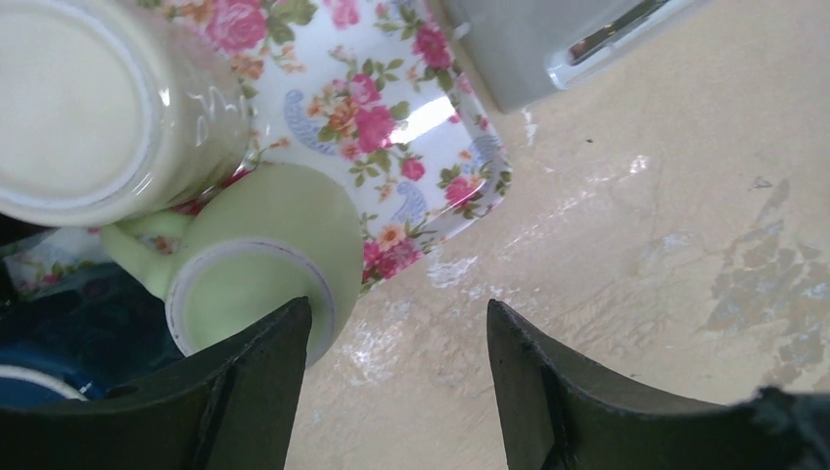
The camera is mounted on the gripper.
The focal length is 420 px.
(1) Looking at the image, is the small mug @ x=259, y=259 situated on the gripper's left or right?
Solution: left
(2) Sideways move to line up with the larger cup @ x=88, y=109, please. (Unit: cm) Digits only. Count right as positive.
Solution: -10.1
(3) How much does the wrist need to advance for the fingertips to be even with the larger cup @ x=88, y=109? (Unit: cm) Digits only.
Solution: 4.2
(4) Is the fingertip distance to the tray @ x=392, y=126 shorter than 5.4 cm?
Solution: No.
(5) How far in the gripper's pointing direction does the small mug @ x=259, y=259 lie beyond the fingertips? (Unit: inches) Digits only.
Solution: 0.5
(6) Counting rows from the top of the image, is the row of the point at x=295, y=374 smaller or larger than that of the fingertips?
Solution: Larger.
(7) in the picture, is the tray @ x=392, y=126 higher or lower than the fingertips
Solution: Higher.
